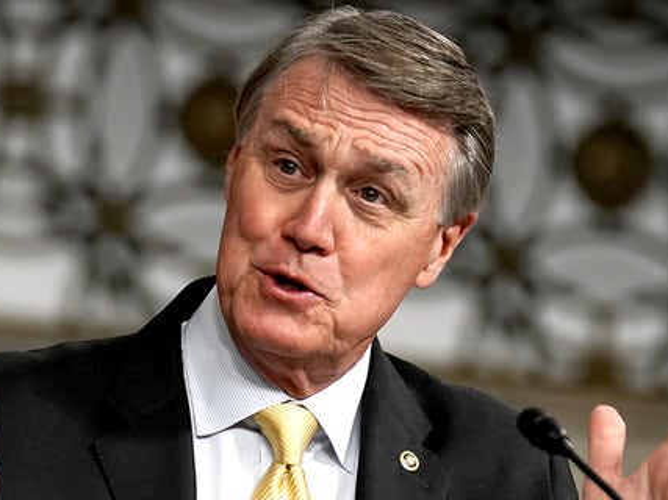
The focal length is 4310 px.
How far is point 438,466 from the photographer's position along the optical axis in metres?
6.69

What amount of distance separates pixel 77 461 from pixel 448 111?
763 millimetres

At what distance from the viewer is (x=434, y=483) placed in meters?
6.61

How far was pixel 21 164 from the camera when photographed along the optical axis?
11.4 meters

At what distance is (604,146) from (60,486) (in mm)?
6179

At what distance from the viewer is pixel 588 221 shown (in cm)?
1212

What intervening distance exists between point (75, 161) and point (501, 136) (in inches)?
48.6

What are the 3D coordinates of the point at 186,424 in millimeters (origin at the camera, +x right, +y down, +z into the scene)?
(-217, 258, 6366)

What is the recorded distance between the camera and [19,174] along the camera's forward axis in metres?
11.4

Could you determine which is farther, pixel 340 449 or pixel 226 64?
pixel 226 64

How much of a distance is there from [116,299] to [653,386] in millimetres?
1572

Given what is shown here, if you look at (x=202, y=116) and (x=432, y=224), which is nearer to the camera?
(x=432, y=224)

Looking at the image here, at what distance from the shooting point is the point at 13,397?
634 centimetres

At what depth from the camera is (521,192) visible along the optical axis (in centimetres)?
1204

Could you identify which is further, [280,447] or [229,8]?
[229,8]

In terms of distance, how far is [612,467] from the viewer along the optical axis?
20.5ft

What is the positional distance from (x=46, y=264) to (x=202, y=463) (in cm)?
500

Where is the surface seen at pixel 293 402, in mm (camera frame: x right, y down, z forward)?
(-61, 229, 6476)

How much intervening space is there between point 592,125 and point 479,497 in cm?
565

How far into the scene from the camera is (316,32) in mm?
6461

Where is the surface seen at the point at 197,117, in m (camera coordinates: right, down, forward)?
(-0.37, -0.36, 11.76)
